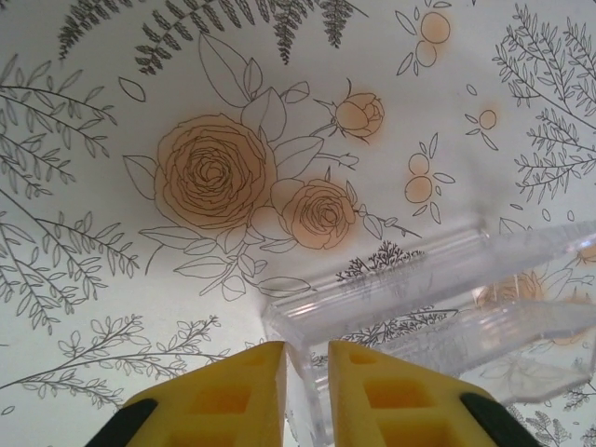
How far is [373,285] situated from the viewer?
0.488 ft

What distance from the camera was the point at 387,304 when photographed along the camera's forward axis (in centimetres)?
15.1

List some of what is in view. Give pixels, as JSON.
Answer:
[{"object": "clear plastic box", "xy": [418, 279]}]

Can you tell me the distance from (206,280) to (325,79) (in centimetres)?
8.3

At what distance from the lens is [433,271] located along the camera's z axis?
0.511ft

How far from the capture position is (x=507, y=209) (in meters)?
0.162

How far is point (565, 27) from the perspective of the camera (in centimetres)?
15.3

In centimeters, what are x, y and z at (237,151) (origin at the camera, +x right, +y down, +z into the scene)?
(-2.2, -2.5, 12.4)

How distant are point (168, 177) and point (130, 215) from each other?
1.7 cm

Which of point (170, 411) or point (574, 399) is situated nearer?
point (170, 411)

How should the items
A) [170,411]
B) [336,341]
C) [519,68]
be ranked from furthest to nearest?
[519,68] → [336,341] → [170,411]

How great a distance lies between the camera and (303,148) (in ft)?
0.428

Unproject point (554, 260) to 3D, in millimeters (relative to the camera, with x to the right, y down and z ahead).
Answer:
(123, 18, 174)

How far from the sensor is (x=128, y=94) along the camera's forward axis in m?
0.112

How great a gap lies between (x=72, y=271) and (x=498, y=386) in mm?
193

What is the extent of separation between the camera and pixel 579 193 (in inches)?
6.77

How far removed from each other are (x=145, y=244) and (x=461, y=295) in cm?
13.3

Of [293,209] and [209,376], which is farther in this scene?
[293,209]
